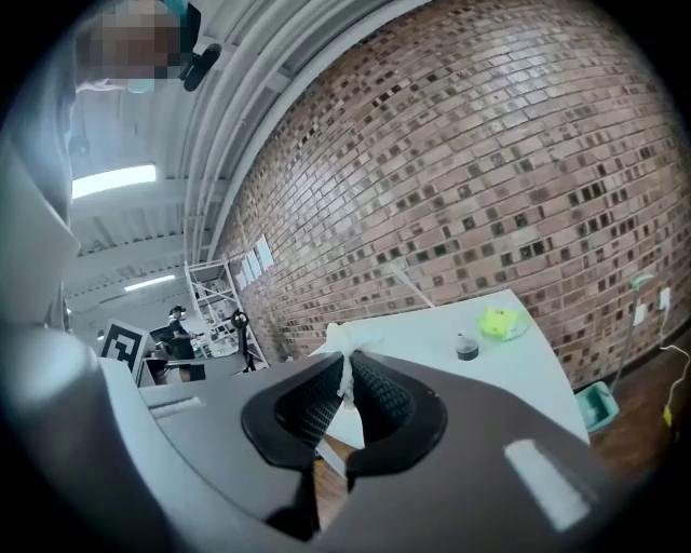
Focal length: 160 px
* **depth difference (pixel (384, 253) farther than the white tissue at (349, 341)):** 64.0 centimeters
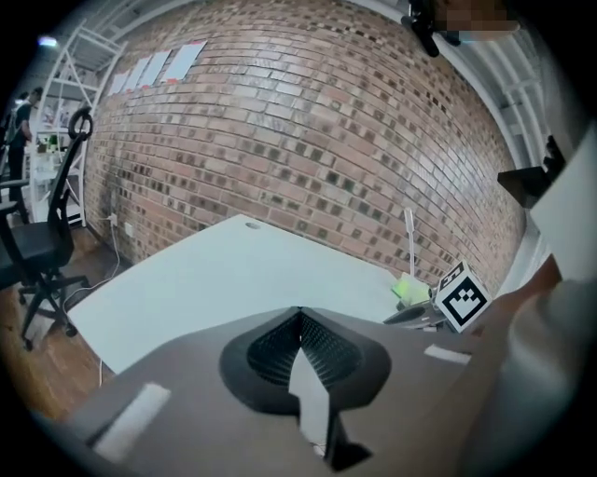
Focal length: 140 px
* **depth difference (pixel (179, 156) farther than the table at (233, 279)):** 26.7 centimeters
